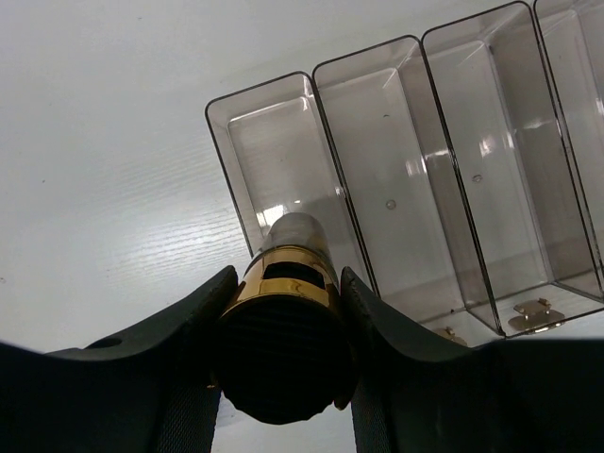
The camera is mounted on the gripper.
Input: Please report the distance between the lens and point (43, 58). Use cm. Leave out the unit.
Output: 31.6
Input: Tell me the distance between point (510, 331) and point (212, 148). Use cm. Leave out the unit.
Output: 28.6
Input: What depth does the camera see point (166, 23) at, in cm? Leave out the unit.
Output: 31.3
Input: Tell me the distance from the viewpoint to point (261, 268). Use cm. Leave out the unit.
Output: 12.0
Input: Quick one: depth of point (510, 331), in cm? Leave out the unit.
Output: 28.8
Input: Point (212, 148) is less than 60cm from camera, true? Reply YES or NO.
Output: YES
